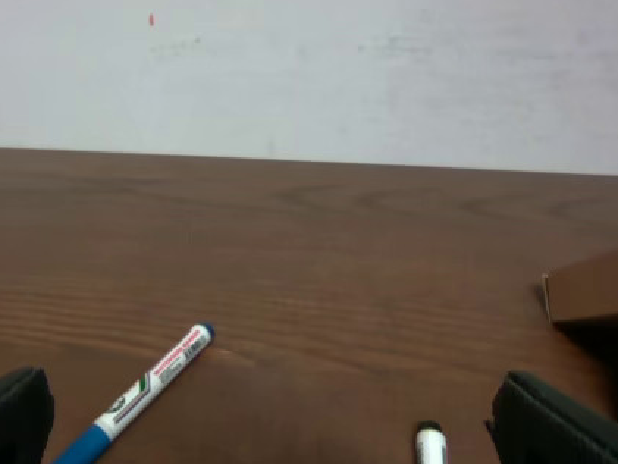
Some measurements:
Query: Taking 40 in as the threshold, is the white wall at pixel [307, 50] beyond it from the camera? (yes/no)
Result: no
Query: Taking 5 in as the threshold, is the blue-capped pen at pixel [131, 401] beyond it from the camera? (yes/no)
Result: yes
Query: Taking 6 in as the threshold, is the black-capped pen at pixel [427, 458] beyond it from the camera? (yes/no)
Result: yes
Query: Taking 20 in as the threshold, is point [455, 444] beyond it from the camera? (yes/no)
Result: no
Query: Taking 9 in as the threshold, is point [113, 44] beyond it from the camera? (yes/no)
Result: yes
Query: Taking 30 in as the threshold, is point [317, 300] beyond it from the camera? (yes/no)
Result: no
